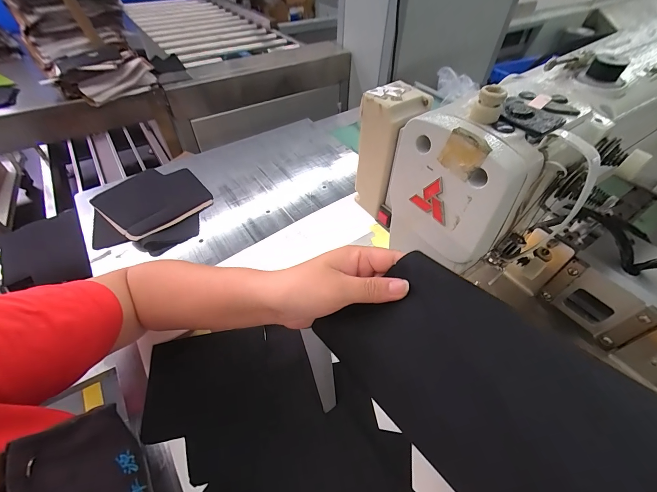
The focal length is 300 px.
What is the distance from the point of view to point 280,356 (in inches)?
14.48

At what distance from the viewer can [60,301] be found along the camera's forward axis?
26.0cm

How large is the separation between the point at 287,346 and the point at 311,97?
39.31 inches

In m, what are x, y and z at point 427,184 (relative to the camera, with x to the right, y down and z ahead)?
(0.079, -0.049, 0.240)

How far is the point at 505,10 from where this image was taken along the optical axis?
1039mm

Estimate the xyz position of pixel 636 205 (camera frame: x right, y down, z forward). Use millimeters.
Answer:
(539, -71, 527)

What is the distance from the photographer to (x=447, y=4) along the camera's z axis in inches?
36.10

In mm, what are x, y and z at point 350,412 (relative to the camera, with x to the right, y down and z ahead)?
(23, 177, 319)

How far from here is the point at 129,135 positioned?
1757 mm

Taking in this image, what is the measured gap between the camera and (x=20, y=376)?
21.1cm

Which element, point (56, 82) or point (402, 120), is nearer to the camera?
point (402, 120)

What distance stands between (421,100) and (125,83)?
84.8cm

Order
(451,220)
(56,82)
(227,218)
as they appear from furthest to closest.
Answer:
(56,82)
(227,218)
(451,220)

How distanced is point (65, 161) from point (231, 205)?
169.8 centimetres

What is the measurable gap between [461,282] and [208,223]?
42.5 centimetres

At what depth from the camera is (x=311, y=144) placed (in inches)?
27.08

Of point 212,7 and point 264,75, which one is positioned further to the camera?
point 212,7

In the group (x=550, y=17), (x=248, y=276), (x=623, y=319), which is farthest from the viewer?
(x=550, y=17)

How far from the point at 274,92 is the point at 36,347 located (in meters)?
0.99

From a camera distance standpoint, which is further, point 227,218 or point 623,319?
point 227,218

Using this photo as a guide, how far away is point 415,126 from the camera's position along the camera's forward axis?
0.755 ft

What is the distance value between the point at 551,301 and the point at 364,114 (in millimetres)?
315

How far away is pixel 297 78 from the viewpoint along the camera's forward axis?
1009 millimetres
